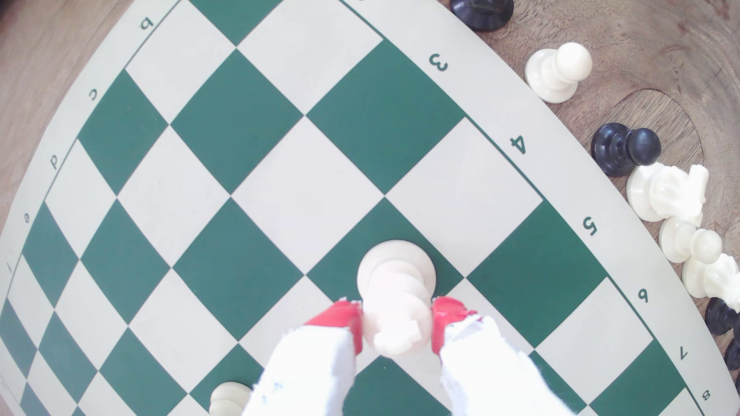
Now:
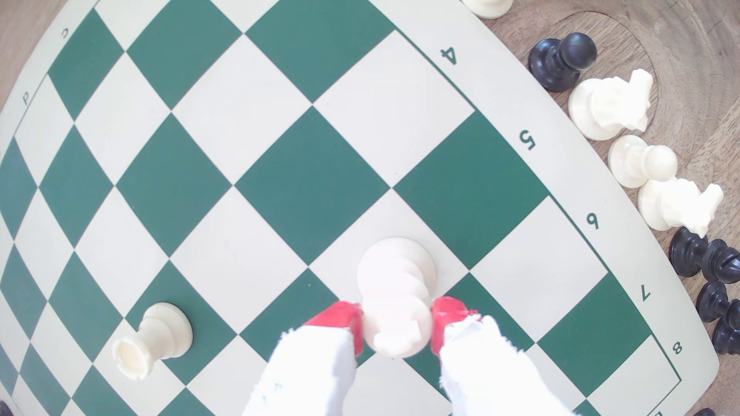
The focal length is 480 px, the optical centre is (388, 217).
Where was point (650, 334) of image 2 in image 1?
[684, 387]
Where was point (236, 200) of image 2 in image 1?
[308, 290]
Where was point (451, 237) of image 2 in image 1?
[518, 321]
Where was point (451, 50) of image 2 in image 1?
[520, 139]
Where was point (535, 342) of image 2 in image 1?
[588, 404]
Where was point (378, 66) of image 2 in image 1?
[450, 156]
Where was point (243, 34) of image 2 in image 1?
[304, 116]
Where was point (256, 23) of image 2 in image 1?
[318, 104]
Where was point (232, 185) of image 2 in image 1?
[304, 275]
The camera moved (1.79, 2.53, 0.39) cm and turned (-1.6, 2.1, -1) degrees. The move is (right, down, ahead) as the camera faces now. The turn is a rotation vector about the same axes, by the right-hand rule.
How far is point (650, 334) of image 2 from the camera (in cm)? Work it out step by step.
Same point in image 1: (684, 387)
Lens distortion: too large to triangulate
Depth ≈ 15.7 cm
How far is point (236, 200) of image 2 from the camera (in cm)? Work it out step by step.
Same point in image 1: (308, 290)
Lens distortion: too large to triangulate
Depth ≈ 15.4 cm
